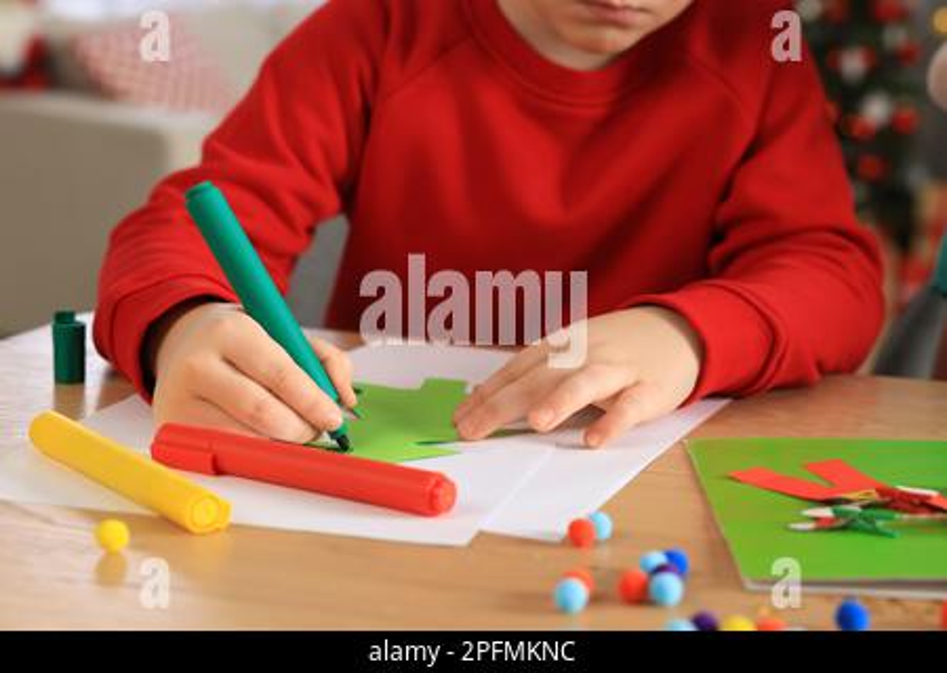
Comparing how far the green marker cap at x=68, y=348 and the red marker at x=304, y=470 are from the camera, the farther is the green marker cap.
The vector from the spot at pixel x=34, y=535 to the green paper cutout at x=405, y=421 has a length of 0.227 metres.
The green paper cutout at x=405, y=421 sits 1.155 metres from the camera.
Along the camera's viewing axis, the spot at pixel x=53, y=556 is 0.968 metres out.
